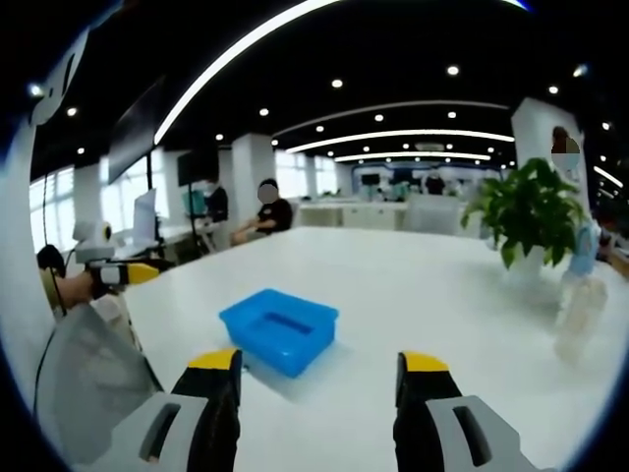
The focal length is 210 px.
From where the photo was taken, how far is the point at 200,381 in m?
0.064

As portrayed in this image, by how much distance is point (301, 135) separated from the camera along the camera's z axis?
4282 mm

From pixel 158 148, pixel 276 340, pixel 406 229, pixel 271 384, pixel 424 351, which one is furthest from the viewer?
pixel 158 148

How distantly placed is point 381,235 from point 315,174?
4.900 meters

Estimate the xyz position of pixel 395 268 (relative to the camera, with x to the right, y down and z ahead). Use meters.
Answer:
(0.234, 0.055, 0.591)

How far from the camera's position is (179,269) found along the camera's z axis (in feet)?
2.270

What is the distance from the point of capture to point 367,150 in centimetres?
495.5

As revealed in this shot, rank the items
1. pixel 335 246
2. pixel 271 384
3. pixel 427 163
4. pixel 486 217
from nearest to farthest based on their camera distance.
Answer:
pixel 271 384, pixel 486 217, pixel 335 246, pixel 427 163

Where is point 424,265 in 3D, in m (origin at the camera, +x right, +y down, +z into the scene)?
(0.335, 0.045, 0.592)

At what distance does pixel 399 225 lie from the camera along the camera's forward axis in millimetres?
2664

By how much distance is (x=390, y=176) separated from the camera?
192.89 inches

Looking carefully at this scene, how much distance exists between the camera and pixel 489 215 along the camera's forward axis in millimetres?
408

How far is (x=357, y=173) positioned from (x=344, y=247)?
486.2 centimetres

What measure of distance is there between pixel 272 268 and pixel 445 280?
519 mm

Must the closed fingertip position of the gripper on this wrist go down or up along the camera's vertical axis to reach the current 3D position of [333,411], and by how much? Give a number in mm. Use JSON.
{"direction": "down", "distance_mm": 124}

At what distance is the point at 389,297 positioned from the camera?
0.435m

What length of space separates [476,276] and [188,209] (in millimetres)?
2108

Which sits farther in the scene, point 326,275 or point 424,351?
point 326,275

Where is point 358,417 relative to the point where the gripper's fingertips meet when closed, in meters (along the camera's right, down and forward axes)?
(0.042, 0.125, 0.049)

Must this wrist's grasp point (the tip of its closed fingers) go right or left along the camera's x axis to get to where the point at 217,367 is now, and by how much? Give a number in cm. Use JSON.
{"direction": "left", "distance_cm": 5.0}

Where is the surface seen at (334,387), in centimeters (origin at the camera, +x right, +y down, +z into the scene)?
(2.2, 17.5, 22.3)

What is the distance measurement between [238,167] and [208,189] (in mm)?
1505

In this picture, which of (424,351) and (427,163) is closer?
(424,351)

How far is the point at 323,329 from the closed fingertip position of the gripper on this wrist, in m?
0.152

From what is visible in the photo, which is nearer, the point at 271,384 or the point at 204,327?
the point at 271,384

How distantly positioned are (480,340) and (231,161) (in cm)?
471.0

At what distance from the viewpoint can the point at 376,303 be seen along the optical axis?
419 mm
